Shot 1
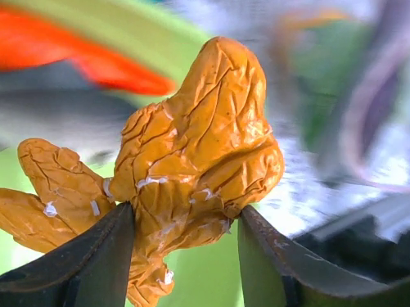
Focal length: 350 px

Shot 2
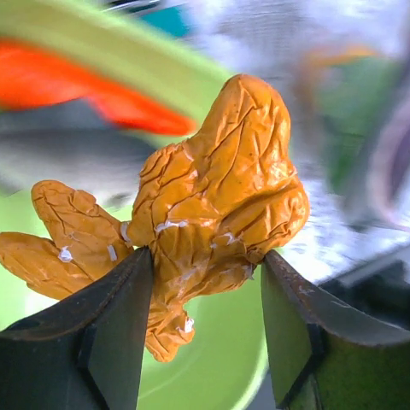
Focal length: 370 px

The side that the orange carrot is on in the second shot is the left.
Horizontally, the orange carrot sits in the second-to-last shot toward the left.
